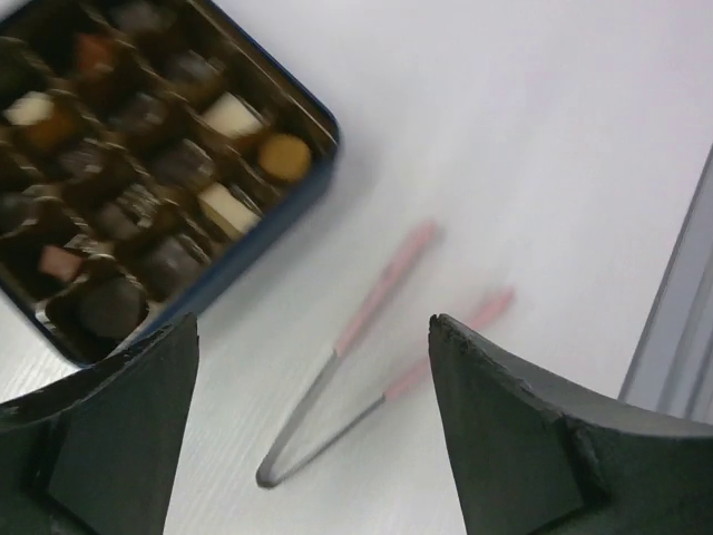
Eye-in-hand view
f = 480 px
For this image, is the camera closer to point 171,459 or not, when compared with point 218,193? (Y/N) Y.
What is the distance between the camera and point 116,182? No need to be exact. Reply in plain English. In camera coordinates, point 116,182 has a depth of 10 inches.
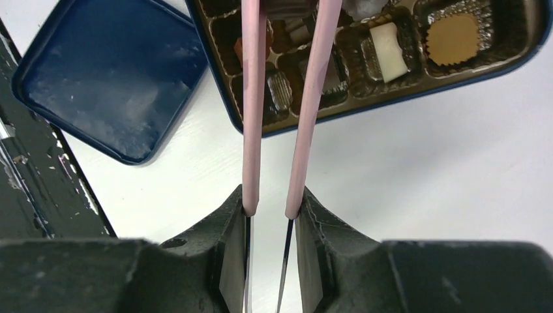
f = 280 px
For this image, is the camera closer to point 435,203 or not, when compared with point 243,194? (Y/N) N.
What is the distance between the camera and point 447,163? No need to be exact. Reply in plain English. In camera coordinates, point 447,163 has a depth of 13 inches.
